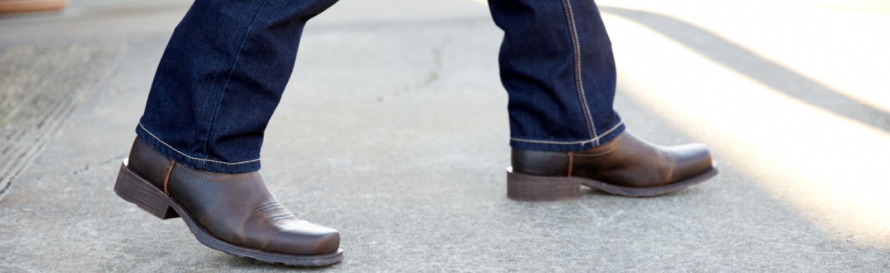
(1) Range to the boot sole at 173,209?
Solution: 1.77 m
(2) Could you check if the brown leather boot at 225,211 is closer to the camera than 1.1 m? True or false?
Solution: false
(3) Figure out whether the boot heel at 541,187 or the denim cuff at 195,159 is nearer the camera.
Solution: the denim cuff
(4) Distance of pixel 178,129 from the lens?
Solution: 1.70 m
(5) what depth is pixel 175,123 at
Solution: 1.70 m
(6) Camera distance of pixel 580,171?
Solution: 2.02 m
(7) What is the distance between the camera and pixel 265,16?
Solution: 1.65 m
